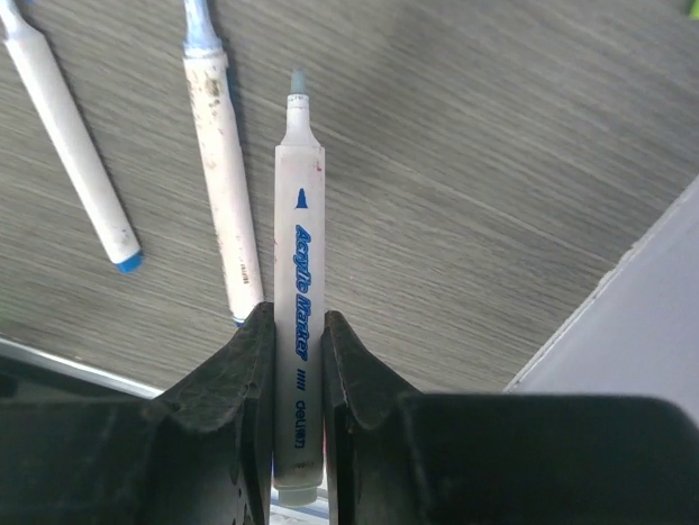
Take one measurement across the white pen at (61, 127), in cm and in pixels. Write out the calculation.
Real size ≈ 1.3 cm
Endpoints: (48, 134), (81, 119)
Apparent size = √((81 - 48)² + (134 - 119)²) = 36 px
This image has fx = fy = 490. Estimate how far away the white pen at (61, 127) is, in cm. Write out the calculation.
Depth = focal length · real size / apparent size = 490 · 1.3 / 36 = 17.7 cm
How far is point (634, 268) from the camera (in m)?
0.214
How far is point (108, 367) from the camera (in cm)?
24.3
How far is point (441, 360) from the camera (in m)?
0.242
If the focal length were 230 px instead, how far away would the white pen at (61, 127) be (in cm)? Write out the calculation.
Depth = focal length · real size / apparent size = 230 · 1.3 / 36 = 8.3 cm
